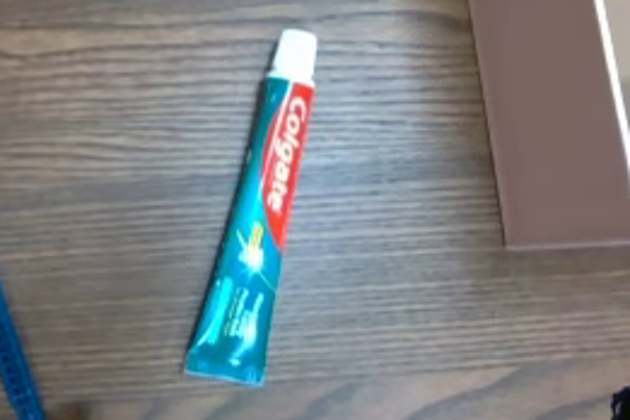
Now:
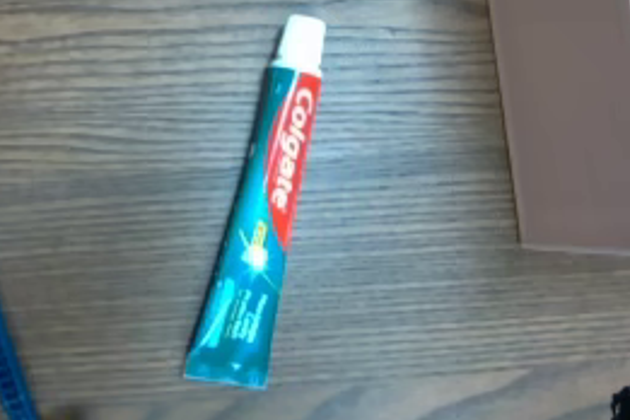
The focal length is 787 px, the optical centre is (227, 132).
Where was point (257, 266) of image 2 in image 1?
[253, 266]
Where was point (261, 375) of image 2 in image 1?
[259, 372]
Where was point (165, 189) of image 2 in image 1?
[166, 194]
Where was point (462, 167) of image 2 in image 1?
[448, 174]
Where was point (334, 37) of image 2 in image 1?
[325, 51]
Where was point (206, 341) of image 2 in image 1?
[205, 338]
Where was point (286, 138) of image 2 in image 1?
[280, 144]
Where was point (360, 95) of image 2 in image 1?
[351, 105]
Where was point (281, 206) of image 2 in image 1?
[276, 208]
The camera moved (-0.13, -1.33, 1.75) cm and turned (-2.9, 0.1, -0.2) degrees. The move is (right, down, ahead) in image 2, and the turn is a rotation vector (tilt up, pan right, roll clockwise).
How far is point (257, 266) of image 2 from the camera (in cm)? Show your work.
In image 1: (253, 266)
Lens distortion: small
Corrected for the turn = (253, 266) rotated by (2.9, -0.1, 0.2) degrees = (251, 225)
Parallax in y = 225 - 266 = -41 px
Pixels from centre = 225 - 132 = 93 px
Depth = (focal length * move down - pixels from centre * move ahead) / parallax = (787 * (-1.33) - 93 * 1.75) / (-41) = (-1046.71 - 162.75) / (-41) = -1209.46 / (-41) = 29.5 cm
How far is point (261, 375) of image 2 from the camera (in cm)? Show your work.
In image 1: (259, 372)
Lens distortion: small
Corrected for the turn = (259, 372) rotated by (2.9, -0.1, 0.2) degrees = (256, 329)
Parallax in y = 329 - 375 = -46 px
Pixels from centre = 329 - 132 = 197 px
Depth = (focal length * move down - pixels from centre * move ahead) / parallax = (787 * (-1.33) - 197 * 1.75) / (-46) = (-1046.71 - 344.75) / (-46) = -1391.46 / (-46) = 30.2 cm
